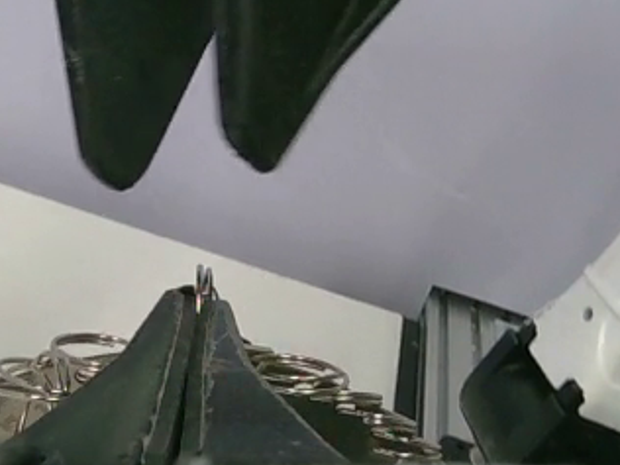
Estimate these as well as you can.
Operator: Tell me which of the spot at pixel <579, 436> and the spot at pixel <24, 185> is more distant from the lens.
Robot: The spot at pixel <24, 185>.
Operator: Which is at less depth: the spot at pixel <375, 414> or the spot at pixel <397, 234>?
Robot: The spot at pixel <375, 414>.
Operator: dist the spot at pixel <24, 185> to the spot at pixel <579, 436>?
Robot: ~0.586 m.
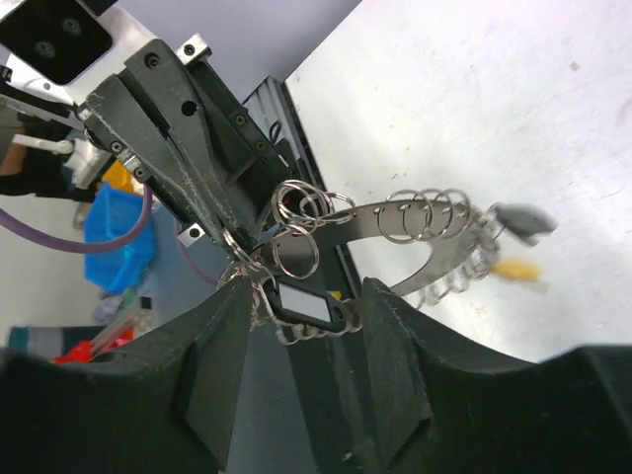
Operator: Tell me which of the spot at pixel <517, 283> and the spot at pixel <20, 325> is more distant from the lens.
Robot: The spot at pixel <20, 325>.
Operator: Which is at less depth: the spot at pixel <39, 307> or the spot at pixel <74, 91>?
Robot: The spot at pixel <74, 91>.
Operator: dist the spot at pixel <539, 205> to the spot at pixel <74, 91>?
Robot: ~0.428 m.
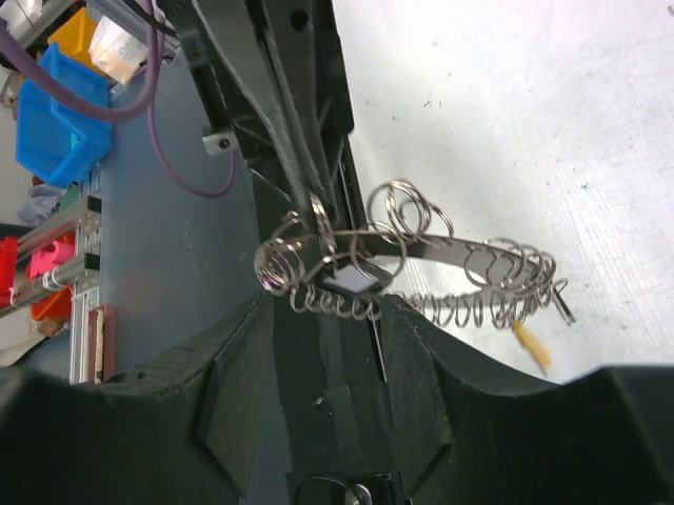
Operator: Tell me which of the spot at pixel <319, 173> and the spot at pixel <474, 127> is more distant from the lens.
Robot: The spot at pixel <474, 127>.
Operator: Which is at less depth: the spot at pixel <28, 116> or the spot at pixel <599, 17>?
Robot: The spot at pixel <599, 17>.
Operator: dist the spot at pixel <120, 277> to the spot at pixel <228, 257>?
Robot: ~0.256 m.
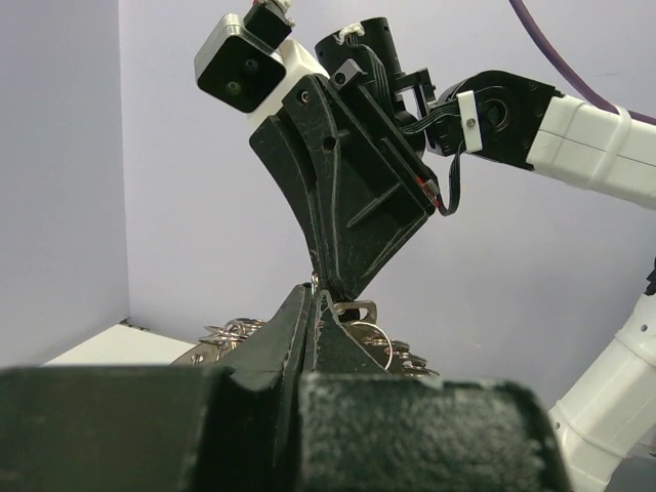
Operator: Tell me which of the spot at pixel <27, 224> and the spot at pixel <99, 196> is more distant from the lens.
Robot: The spot at pixel <99, 196>.
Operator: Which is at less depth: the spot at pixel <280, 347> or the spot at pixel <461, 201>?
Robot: The spot at pixel <280, 347>.
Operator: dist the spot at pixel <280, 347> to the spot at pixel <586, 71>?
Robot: ~0.652 m.
